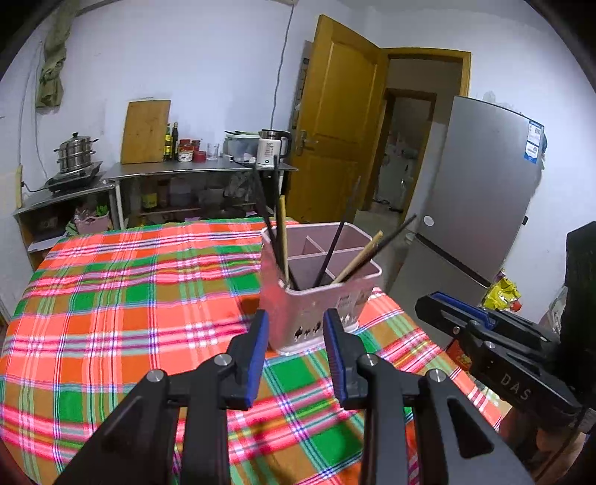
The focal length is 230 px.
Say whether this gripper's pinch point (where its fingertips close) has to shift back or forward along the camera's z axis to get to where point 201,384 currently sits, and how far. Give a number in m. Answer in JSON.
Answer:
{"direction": "back", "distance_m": 0.067}

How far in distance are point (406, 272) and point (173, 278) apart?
1.13 meters

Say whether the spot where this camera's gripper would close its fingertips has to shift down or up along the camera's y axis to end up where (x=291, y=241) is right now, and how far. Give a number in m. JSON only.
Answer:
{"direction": "up", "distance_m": 0.055}

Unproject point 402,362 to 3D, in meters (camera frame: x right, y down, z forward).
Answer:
(0.163, 0.159, 0.290)

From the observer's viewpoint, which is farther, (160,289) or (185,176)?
(185,176)

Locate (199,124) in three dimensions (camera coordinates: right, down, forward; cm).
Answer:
(-65.8, -91.9, 130.3)

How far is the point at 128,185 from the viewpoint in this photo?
1.10 metres

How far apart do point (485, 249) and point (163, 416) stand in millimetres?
1120

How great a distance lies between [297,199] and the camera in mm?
1661

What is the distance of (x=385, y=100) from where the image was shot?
255.0cm

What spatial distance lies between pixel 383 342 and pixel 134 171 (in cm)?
134.6

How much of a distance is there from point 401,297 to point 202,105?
1.77 meters

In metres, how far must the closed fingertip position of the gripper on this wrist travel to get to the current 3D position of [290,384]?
0.17

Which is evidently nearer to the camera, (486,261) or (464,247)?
(486,261)

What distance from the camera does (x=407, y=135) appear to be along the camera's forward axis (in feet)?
9.76

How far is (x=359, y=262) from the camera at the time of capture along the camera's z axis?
0.25 m

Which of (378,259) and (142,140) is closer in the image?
(142,140)

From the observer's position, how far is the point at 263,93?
1412mm

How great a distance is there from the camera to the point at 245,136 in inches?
51.81

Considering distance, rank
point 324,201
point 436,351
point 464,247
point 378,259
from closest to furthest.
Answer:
point 436,351, point 464,247, point 324,201, point 378,259

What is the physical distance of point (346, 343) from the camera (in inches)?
3.51

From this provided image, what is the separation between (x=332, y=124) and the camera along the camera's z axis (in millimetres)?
1477

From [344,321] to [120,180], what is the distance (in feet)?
4.05

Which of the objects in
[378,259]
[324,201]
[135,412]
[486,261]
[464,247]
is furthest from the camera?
[378,259]

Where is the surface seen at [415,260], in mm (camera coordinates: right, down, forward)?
(630, 19, 1073)

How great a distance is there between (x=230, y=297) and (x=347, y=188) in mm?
1779

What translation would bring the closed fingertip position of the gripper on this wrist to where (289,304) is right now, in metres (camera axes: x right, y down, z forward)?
(-0.004, 0.017, 0.112)
